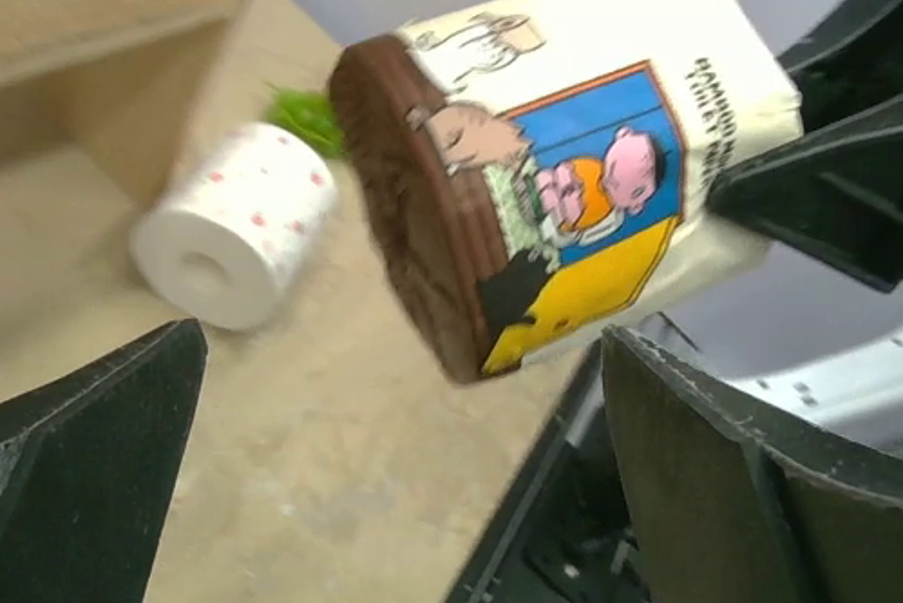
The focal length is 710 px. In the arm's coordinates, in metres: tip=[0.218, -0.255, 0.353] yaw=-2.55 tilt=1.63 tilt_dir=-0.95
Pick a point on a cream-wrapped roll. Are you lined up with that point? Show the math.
Cream-wrapped roll: pixel (558, 122)
Where the gripper would land if lowered straight down: below the picture
Error right in the picture ≈ 0.032 m
Error up in the picture ≈ 0.066 m
Picture right, in the arm's axes = (cos(yaw), sin(yaw)) = (cos(-2.55), sin(-2.55)) = (-0.830, -0.558)
Picture up, in the arm's axes = (-sin(yaw), cos(yaw)) = (0.558, -0.830)
Move = error right · picture right + error up · picture up = 0.032 · (-0.830, -0.558) + 0.066 · (0.558, -0.830) = (0.010, -0.073) m
Target = tip + move = (0.218, -0.255) + (0.010, -0.073) = (0.228, -0.328) m
Length of the move = √(0.010² + (-0.073)²) = 0.074 m
Lined up (within 0.02 m)? 0.074 ≥ 0.02, so no
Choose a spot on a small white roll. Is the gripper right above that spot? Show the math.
Small white roll: pixel (219, 248)
Where the gripper would land if lowered straight down: below the picture
Error right in the picture ≈ -0.006 m
Error up in the picture ≈ 0.234 m
Picture right, in the arm's axes = (cos(yaw), sin(yaw)) = (cos(-2.55), sin(-2.55)) = (-0.830, -0.558)
Picture up, in the arm's axes = (-sin(yaw), cos(yaw)) = (0.558, -0.830)
Move = error right · picture right + error up · picture up = -0.006 · (-0.830, -0.558) + 0.234 · (0.558, -0.830) = (0.136, -0.191) m
Target = tip + move = (0.218, -0.255) + (0.136, -0.191) = (0.354, -0.446) m
Length of the move = √(0.136² + (-0.191)²) = 0.234 m
Lined up (within 0.02 m)? 0.234 ≥ 0.02, so no
